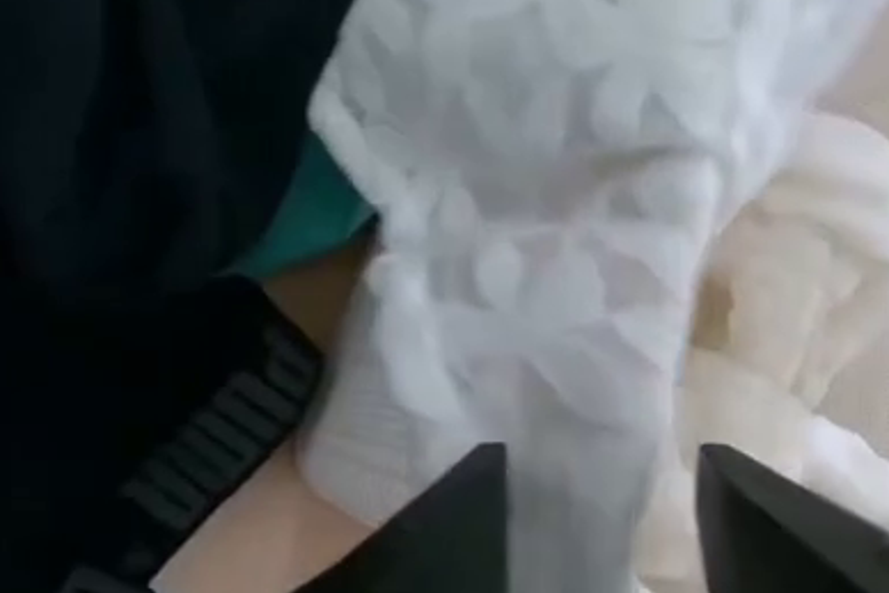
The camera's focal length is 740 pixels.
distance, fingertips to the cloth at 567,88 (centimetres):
5.9
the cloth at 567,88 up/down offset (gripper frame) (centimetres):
up 5.5
